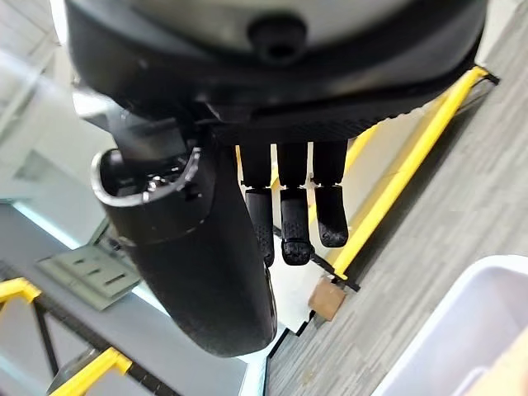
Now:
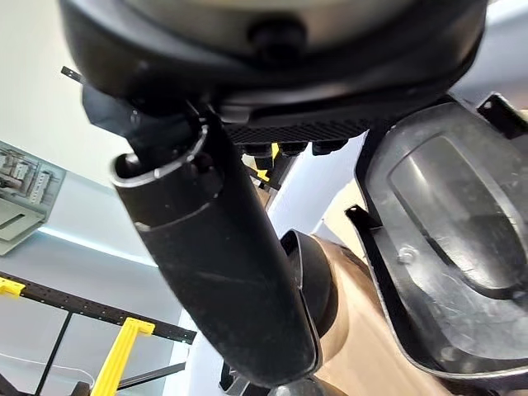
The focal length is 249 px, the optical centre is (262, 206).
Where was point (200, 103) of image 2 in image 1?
on the gripper
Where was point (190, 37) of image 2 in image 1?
on the gripper
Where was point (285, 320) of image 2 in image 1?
on the gripper
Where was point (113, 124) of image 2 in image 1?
on the gripper
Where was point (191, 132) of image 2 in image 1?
on the gripper
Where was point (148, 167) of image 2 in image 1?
on the gripper
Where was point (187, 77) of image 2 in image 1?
on the gripper
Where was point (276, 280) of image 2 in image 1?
on the gripper
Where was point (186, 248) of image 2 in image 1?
on the gripper
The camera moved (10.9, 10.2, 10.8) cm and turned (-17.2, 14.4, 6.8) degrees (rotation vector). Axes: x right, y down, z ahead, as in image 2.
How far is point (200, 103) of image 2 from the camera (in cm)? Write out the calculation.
Match in image 1: it moves with the camera, so can't triangulate
Depth ~ 5.6 cm
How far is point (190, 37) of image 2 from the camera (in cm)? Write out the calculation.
Match in image 1: it moves with the camera, so can't triangulate
Depth ~ 4.5 cm
